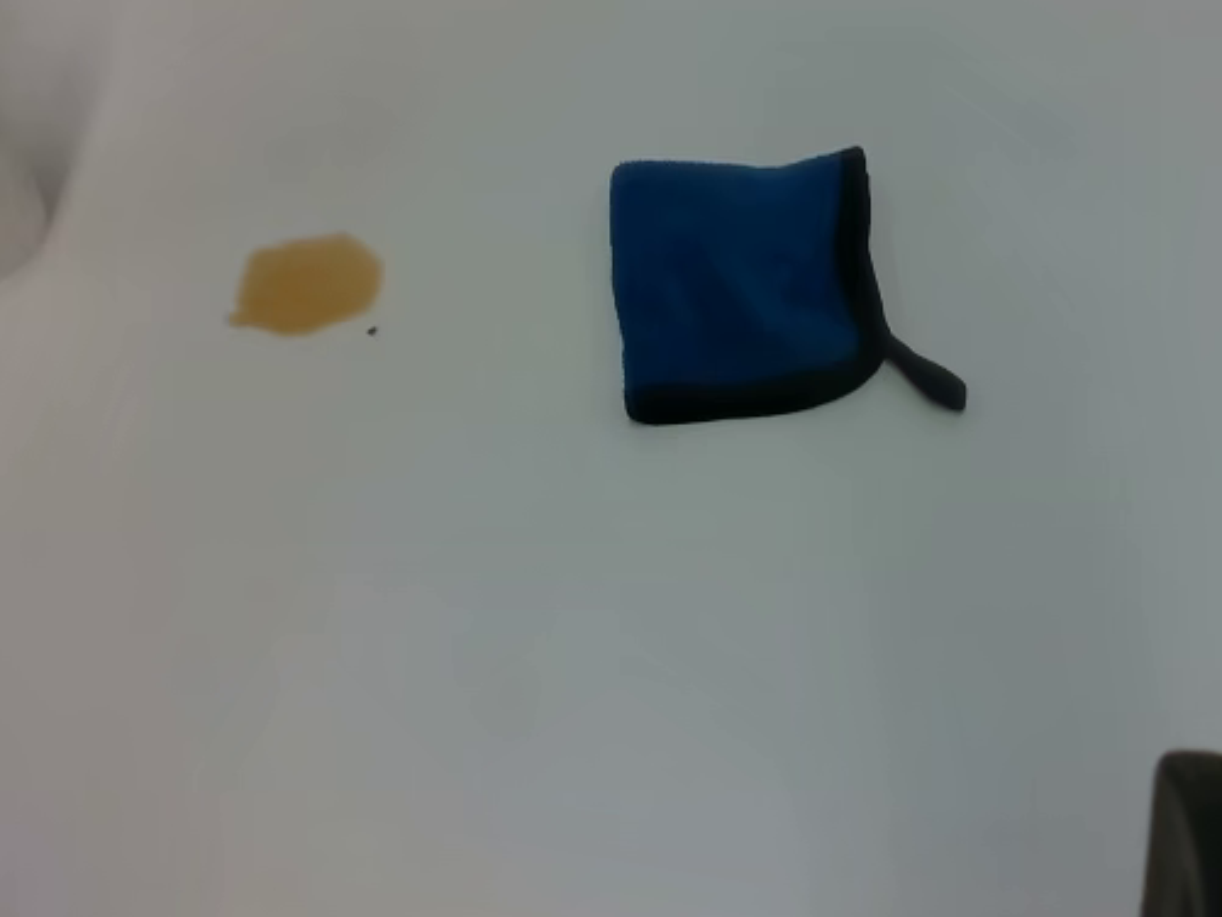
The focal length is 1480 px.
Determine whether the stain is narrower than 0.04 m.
nope

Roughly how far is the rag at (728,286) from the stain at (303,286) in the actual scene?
~0.18 m

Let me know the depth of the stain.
~0.61 m

